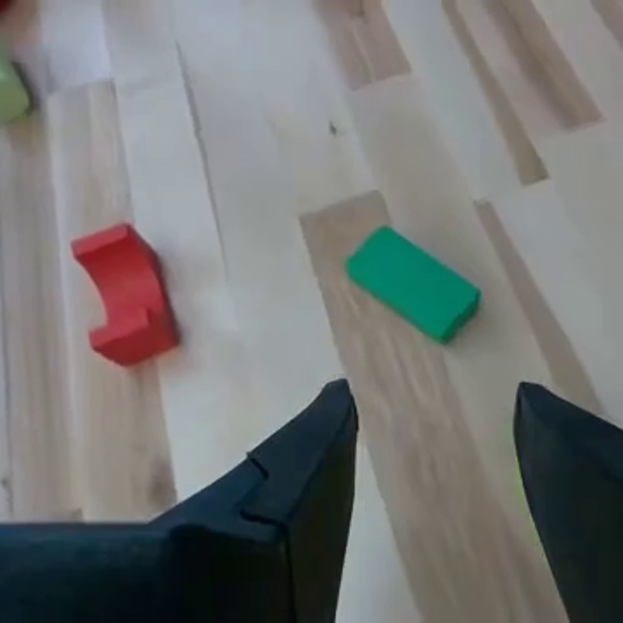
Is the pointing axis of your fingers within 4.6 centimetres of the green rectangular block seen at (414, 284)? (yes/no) Yes
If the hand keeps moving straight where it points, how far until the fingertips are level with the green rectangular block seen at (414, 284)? 156 millimetres
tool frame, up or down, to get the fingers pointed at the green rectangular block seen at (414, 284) Down
